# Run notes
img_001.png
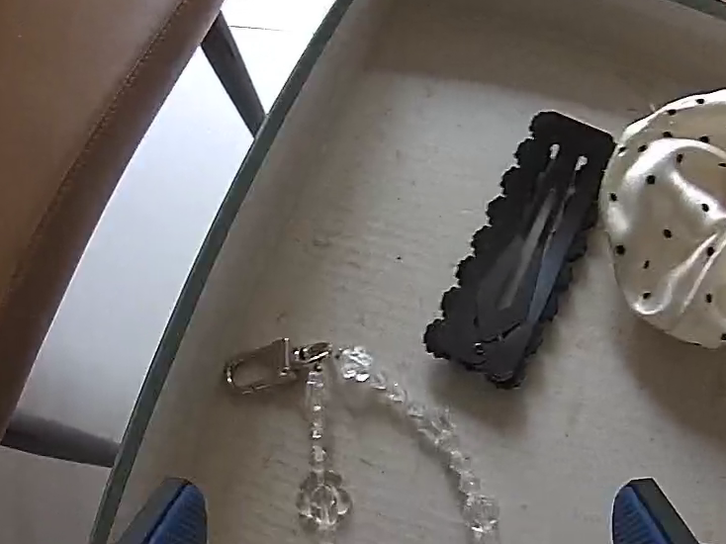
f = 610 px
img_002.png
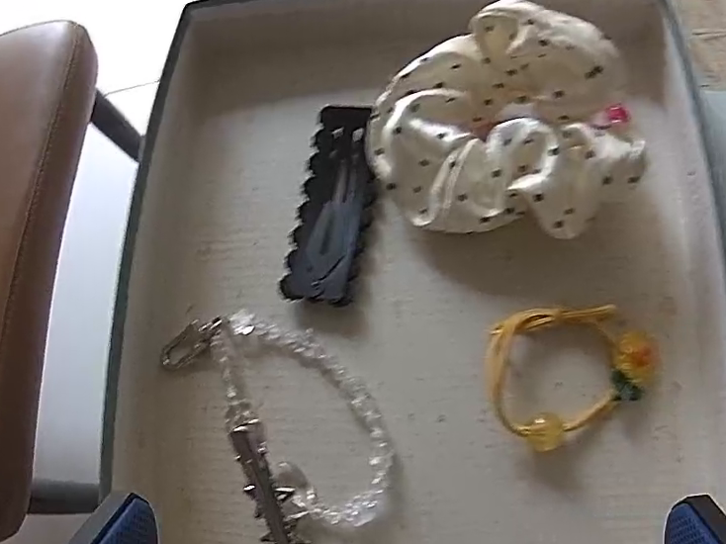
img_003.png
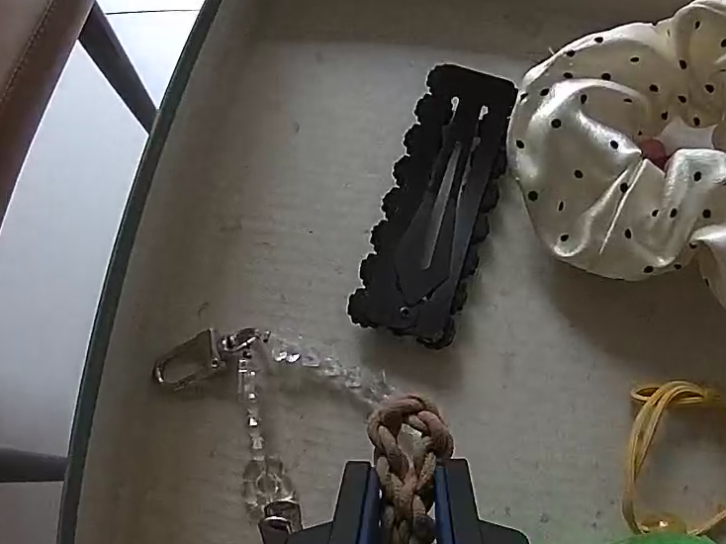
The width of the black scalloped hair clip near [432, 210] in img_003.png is 0.028 meters.
